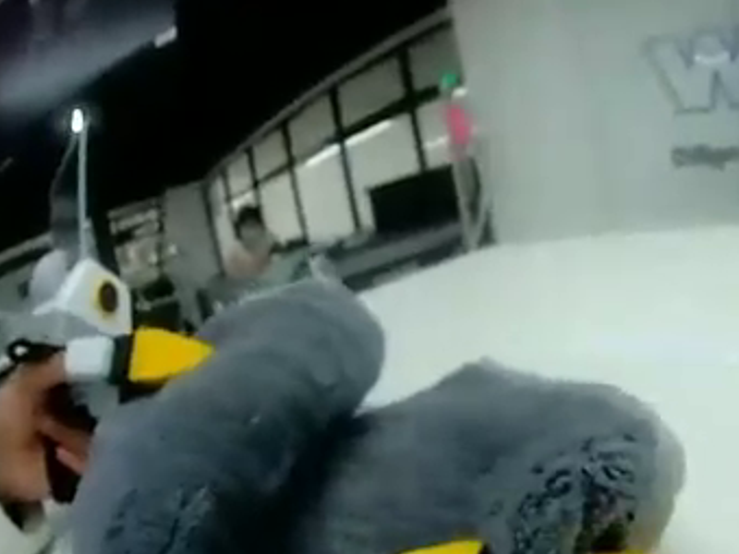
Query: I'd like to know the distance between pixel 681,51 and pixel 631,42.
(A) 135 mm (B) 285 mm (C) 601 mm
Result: B
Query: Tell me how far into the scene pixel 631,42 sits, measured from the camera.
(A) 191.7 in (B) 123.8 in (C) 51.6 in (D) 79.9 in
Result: D
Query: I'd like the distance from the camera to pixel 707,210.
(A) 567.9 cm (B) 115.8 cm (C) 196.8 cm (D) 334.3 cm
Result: C
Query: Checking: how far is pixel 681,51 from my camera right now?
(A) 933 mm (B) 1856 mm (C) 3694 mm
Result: B
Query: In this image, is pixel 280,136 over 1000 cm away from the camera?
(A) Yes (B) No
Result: B
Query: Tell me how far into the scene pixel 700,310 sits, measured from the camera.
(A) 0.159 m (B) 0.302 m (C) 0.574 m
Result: B
